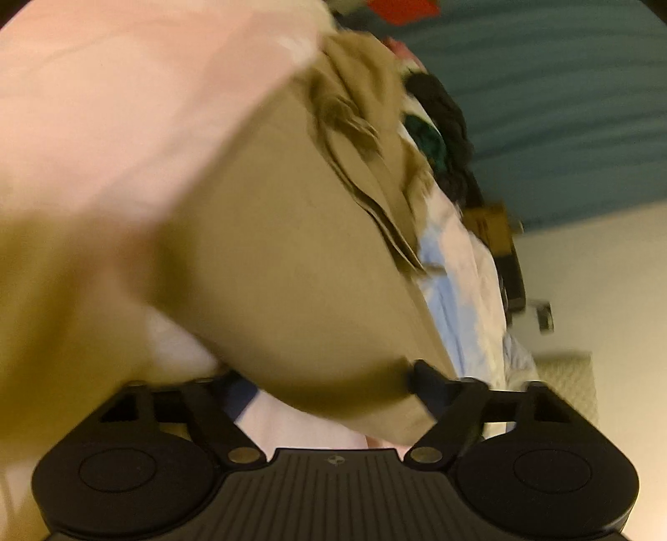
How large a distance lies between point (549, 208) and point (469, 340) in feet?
5.543

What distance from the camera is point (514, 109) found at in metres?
1.231

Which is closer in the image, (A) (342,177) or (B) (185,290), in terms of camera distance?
(B) (185,290)

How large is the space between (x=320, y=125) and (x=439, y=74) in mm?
1389

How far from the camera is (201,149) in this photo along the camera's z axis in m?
0.139

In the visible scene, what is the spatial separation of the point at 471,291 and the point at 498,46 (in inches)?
48.76

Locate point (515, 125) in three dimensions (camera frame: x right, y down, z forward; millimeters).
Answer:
(937, -772, 1300)

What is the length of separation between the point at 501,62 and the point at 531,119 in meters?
0.356

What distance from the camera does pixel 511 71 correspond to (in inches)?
42.37

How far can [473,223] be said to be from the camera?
1.606 metres

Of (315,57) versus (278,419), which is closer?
(278,419)

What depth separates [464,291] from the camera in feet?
1.874

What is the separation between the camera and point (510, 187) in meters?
1.621

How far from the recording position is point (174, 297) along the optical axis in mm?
115

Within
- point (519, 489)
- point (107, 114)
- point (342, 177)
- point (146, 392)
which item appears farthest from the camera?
point (342, 177)

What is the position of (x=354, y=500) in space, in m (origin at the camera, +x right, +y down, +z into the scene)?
(0.004, 0.042, 0.045)

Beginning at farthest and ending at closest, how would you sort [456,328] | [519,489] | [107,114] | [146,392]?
1. [456,328]
2. [107,114]
3. [146,392]
4. [519,489]

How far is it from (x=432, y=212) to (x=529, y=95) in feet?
4.224

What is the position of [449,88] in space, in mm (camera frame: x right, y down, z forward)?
(549, -888, 1244)

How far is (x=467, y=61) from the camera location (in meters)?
1.109

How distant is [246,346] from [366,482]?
3.32 inches

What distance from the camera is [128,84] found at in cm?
11.6

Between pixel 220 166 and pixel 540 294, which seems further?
pixel 540 294
